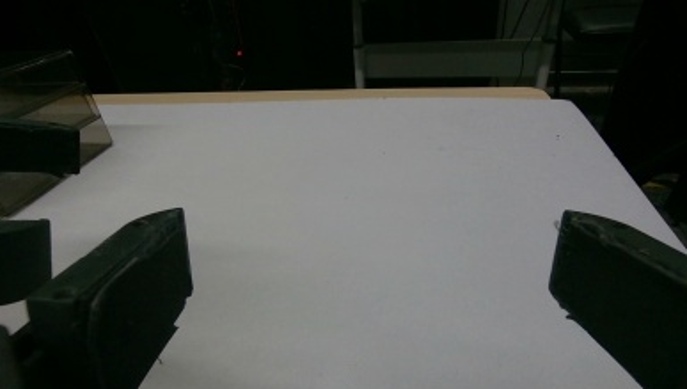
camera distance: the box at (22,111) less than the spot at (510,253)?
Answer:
No.
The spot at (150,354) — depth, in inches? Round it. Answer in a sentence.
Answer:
Measured from the camera, the spot at (150,354) is 3 inches away.
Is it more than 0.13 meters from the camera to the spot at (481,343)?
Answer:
Yes.
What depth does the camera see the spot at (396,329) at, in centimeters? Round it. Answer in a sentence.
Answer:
Along the camera's viewing axis, the spot at (396,329) is 20 centimeters out.
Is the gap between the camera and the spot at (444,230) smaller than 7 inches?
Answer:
No.
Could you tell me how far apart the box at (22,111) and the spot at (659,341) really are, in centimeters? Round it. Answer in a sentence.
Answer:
The estimated distance from the spot at (659,341) to the box at (22,111) is 43 centimeters.
